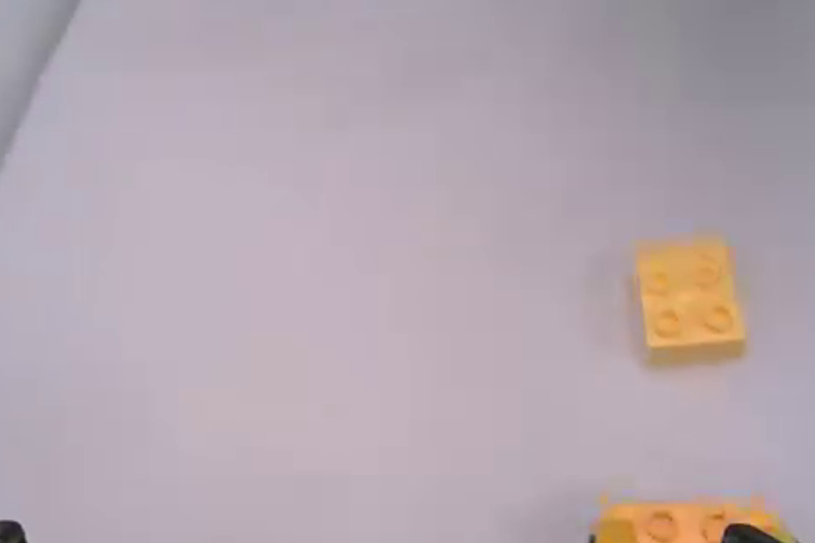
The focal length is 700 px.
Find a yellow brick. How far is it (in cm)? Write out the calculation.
Pixel: (685, 284)
Opposite edges: (679, 243), (699, 358)
Apparent size = sqrt((699 - 679)^2 + (358 - 243)^2) = 117 px
Real size ≈ 4.2 cm
Distance from the camera = focal length * real size / apparent size = 700 * 4.2 / 117 = 25.1 cm
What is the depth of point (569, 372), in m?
0.27
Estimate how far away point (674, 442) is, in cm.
24.7
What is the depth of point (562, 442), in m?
0.26
